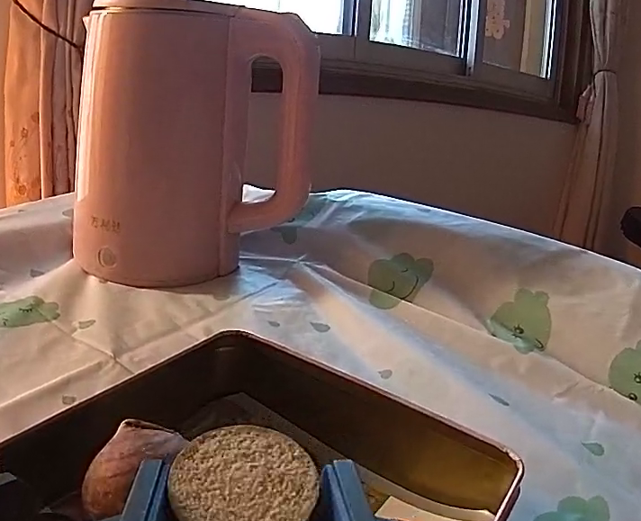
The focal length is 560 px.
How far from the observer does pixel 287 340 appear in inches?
13.39

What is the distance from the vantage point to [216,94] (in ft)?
1.225

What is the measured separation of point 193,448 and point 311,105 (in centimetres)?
31.1

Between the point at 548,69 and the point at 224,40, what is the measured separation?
206.8 centimetres

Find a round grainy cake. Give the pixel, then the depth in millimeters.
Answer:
[243, 488], 103 millimeters

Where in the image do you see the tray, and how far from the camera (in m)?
[415, 424], 0.214 m

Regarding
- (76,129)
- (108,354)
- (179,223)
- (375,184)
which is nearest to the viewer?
(108,354)

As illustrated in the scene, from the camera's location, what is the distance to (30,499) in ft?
0.366

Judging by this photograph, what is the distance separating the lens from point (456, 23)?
173.8 cm

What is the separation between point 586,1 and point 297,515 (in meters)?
2.430

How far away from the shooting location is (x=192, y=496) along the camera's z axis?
0.101 meters

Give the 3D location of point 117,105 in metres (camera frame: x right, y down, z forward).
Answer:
(-0.139, -0.113, 0.361)

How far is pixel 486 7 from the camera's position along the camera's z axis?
175.0cm

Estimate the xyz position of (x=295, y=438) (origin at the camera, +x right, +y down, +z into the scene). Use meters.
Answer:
(-0.010, 0.082, 0.247)

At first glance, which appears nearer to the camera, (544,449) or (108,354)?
(544,449)

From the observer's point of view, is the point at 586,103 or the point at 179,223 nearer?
the point at 179,223

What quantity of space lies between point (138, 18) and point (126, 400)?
263 millimetres

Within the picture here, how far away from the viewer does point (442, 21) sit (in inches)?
66.84

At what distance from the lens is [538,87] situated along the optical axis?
6.656ft
